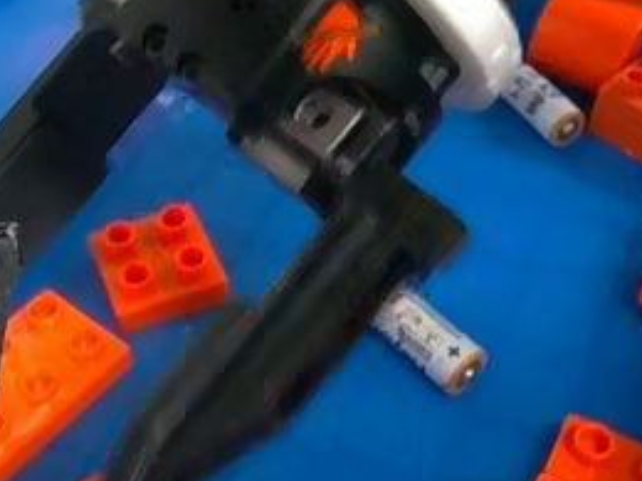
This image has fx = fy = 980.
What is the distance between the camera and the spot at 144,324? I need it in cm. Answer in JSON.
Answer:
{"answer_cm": 24.7}
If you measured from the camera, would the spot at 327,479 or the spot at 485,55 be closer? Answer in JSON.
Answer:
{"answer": "spot at 485,55"}
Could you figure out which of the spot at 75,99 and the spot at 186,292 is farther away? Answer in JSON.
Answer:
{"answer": "spot at 186,292"}
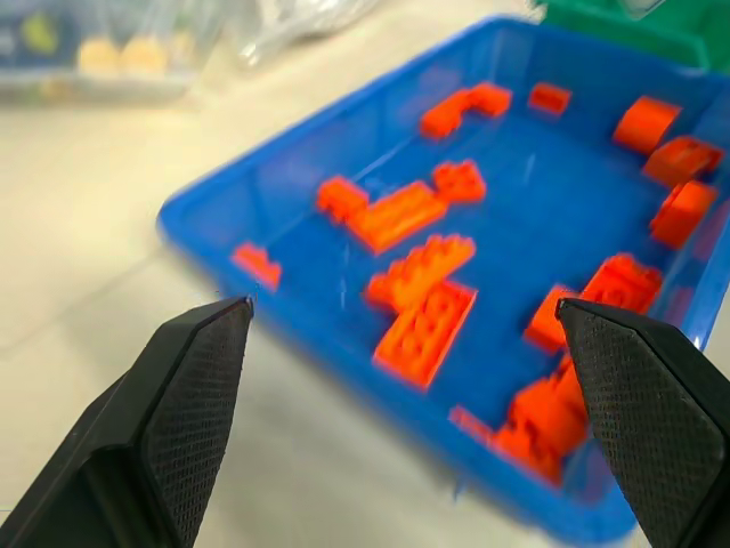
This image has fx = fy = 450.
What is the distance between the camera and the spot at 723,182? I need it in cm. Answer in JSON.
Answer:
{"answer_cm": 29.3}
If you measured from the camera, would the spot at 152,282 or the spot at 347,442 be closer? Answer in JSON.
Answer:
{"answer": "spot at 347,442"}
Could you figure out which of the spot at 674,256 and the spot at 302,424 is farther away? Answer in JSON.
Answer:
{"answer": "spot at 674,256"}
